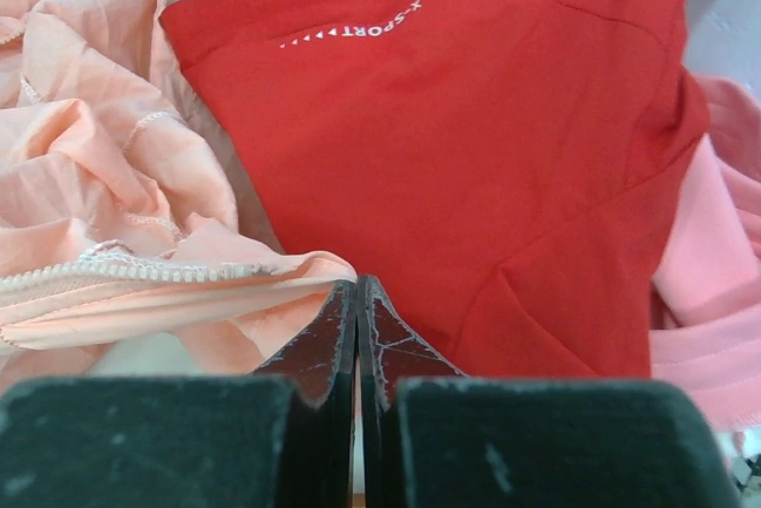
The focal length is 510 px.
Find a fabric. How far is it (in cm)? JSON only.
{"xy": [450, 92], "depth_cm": 28.3}
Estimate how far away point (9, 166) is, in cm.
23.2
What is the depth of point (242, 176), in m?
0.314
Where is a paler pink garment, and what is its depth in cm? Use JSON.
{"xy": [758, 343], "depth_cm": 28.3}
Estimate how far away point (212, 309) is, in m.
0.164
